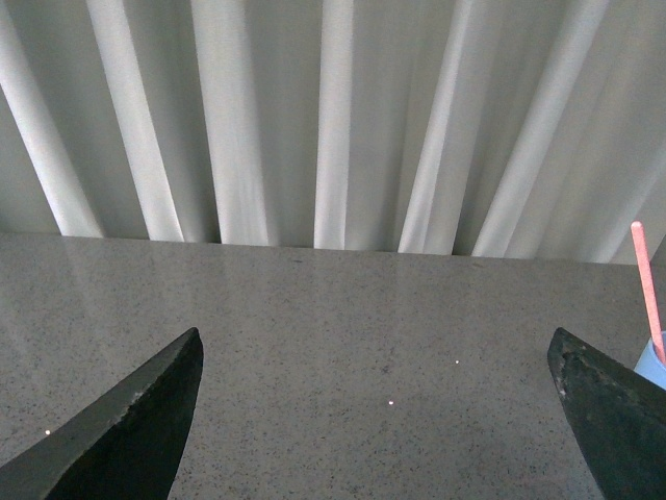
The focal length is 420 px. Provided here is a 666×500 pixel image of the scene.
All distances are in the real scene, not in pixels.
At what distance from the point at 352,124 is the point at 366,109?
27mm

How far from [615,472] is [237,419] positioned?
0.370 metres

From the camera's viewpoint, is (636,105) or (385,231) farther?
(385,231)

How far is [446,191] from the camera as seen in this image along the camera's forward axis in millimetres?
603

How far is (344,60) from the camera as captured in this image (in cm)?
50.0

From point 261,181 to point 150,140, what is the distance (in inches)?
6.34

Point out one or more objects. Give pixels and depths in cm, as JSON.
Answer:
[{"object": "chopstick", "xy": [645, 281], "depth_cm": 30.2}]

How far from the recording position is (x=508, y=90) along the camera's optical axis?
0.548 meters

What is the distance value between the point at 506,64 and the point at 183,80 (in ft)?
1.397

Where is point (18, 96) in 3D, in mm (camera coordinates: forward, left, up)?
(551, 420, 214)

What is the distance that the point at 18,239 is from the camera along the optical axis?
0.696 metres

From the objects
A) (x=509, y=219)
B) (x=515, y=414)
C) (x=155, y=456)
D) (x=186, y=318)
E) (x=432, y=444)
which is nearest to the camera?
(x=155, y=456)

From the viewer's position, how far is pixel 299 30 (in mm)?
523

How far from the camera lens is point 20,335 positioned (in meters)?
0.494

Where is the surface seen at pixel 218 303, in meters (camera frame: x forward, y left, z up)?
(0.552, 0.152, -0.063)

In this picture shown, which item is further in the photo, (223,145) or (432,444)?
(223,145)

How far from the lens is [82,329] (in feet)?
1.659

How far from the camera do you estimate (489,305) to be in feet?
1.835
